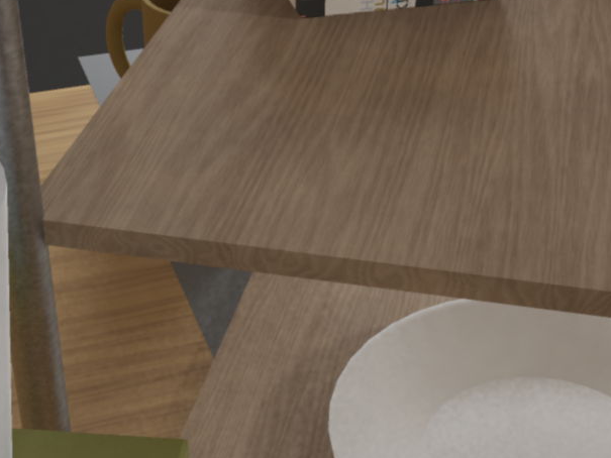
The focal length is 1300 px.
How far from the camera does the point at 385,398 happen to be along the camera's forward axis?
573 millimetres

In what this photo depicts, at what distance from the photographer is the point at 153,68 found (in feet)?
1.46

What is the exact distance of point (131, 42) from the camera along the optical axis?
2704 mm

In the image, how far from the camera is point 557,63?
17.73 inches

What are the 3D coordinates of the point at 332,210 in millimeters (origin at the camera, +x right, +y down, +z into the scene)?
(8, -5, 369)

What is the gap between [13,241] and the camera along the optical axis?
361 mm

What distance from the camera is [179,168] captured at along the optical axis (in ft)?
1.27

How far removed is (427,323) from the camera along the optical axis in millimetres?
608

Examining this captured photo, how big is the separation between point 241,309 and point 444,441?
0.451 feet

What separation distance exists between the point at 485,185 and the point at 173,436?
0.26m

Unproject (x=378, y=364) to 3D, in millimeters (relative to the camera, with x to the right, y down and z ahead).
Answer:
(33, 61, 585)

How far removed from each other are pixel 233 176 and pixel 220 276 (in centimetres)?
30.8

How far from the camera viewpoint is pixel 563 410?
58.1 cm

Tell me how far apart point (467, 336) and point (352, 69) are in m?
0.20

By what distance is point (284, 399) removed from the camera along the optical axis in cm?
59.3

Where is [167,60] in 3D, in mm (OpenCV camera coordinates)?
(-48, -58, 449)
